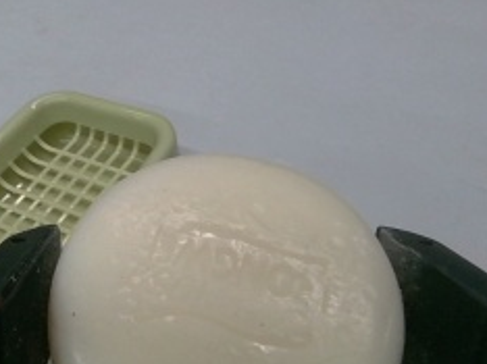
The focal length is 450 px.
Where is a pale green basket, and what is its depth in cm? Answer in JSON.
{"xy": [80, 140], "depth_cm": 22.8}
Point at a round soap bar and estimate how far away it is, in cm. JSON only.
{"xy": [225, 306], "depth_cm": 8.0}
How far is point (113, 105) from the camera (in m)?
0.22
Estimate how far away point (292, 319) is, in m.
0.08
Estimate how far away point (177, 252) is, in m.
0.08
